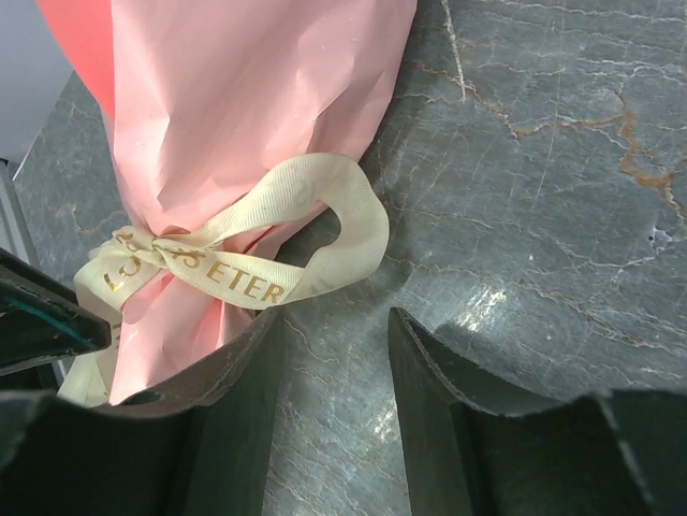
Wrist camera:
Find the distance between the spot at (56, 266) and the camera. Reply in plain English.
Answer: The spot at (56, 266) sits about 35.2 cm away.
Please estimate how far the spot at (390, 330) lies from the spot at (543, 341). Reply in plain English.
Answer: roughly 5.5 cm
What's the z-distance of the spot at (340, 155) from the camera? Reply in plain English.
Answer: 17.3 cm from the camera.
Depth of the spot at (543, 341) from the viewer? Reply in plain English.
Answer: 14.6 cm or so.
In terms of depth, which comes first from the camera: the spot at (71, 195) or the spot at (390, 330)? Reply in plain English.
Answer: The closer one is the spot at (390, 330).
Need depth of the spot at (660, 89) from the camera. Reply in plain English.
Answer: The spot at (660, 89) sits about 14.3 cm away.
